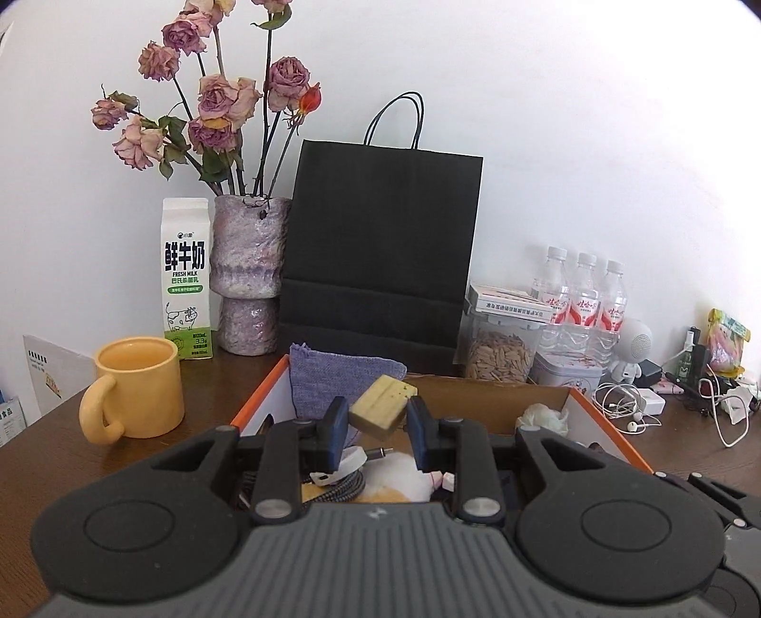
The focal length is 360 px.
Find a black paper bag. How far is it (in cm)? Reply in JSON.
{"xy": [381, 224], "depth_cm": 46.3}
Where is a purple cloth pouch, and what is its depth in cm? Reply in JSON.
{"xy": [321, 376], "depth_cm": 33.6}
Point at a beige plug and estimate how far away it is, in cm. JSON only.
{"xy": [376, 412], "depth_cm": 13.3}
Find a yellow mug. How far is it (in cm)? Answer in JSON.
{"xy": [136, 393], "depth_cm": 27.0}
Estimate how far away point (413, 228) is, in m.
0.459
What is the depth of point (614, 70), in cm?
45.2
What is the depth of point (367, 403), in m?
0.136
